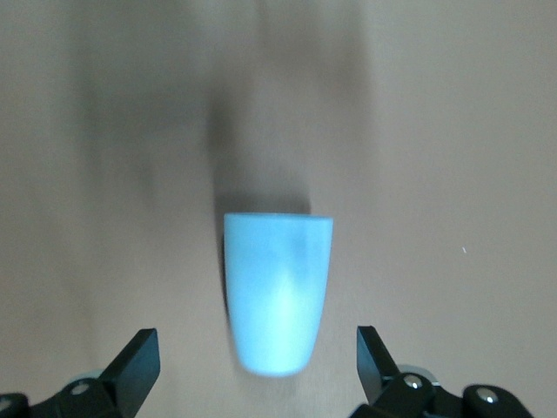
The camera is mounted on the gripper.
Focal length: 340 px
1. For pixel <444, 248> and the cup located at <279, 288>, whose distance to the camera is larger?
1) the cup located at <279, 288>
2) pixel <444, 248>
2)
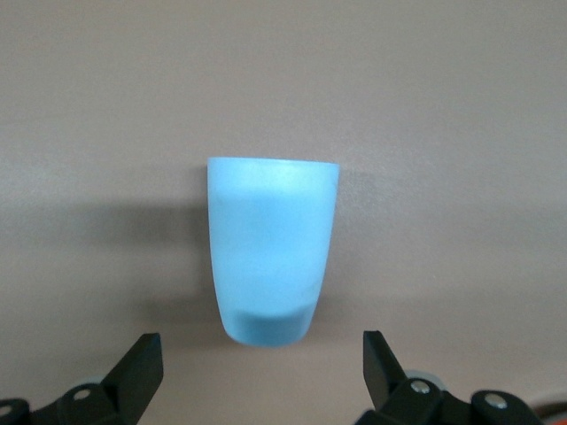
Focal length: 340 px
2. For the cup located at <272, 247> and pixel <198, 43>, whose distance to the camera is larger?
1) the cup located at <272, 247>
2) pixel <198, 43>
2)
